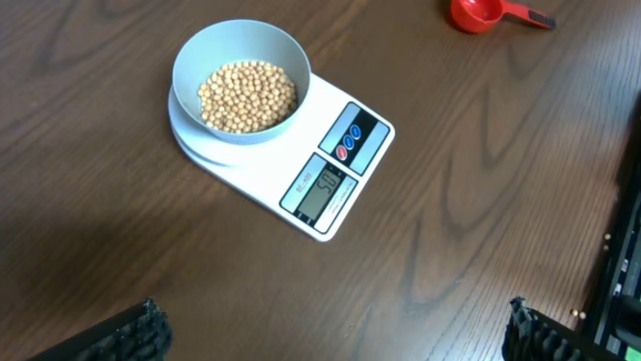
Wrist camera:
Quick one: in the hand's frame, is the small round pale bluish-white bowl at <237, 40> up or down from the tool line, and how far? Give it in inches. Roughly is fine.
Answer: Up by 2 inches.
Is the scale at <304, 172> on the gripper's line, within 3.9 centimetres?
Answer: No.
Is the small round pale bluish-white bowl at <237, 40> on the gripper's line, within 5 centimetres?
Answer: No.
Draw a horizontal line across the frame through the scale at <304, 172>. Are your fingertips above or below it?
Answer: Below.
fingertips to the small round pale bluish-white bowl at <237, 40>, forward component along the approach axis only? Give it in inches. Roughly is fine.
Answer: 12 inches.
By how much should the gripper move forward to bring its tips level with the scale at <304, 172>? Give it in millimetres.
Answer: 267 millimetres.
